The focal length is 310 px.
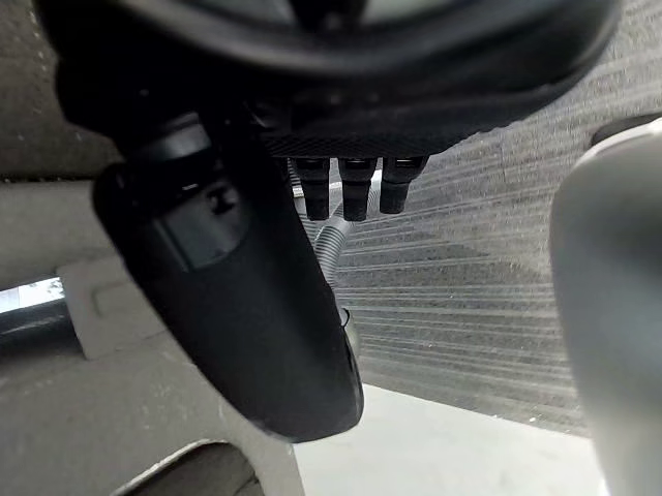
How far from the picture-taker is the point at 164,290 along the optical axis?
0.054m

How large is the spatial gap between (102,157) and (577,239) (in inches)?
8.78

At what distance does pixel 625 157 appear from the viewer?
0.156 m

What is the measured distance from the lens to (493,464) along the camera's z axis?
1.917 feet

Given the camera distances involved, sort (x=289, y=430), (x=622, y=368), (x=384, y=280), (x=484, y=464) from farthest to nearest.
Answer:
(x=384, y=280), (x=484, y=464), (x=622, y=368), (x=289, y=430)

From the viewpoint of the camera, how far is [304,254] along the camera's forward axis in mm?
66

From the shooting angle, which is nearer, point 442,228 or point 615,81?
point 615,81

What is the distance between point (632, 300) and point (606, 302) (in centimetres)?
1.1

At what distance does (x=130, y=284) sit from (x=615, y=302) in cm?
24.2

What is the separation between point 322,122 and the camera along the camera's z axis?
0.211 ft

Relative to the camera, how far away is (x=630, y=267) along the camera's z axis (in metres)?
0.163

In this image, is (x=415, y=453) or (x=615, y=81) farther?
(x=415, y=453)

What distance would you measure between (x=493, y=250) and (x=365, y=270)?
0.303 meters

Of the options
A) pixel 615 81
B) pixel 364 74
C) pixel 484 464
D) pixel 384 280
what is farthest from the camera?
pixel 384 280

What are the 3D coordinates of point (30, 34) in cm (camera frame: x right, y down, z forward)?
(-10.6, -7.6, 10.4)

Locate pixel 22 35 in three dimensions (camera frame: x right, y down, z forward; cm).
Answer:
(-10.7, -7.4, 10.2)

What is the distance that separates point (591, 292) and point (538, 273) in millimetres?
459

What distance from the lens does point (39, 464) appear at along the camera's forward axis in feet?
0.296

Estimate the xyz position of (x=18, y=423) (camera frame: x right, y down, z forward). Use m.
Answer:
(-0.102, 0.054, 0.097)

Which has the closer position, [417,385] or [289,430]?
[289,430]

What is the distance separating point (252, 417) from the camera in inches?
2.77

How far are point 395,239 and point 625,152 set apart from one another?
57.1cm

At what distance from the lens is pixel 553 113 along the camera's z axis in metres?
0.500
